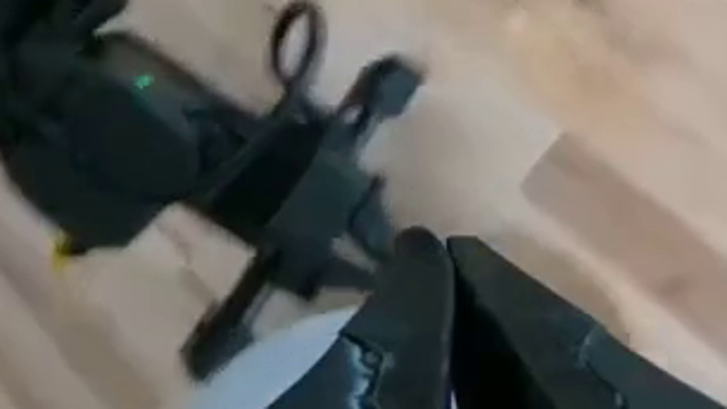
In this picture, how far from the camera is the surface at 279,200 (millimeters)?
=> Estimated at 313 mm.
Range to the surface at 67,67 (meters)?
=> Around 0.27 m.
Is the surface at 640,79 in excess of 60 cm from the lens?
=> No.
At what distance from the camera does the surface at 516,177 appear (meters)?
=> About 0.44 m.
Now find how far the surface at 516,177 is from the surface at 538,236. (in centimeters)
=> Best guess: 4 cm.
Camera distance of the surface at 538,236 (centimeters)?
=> Roughly 44 cm from the viewpoint.
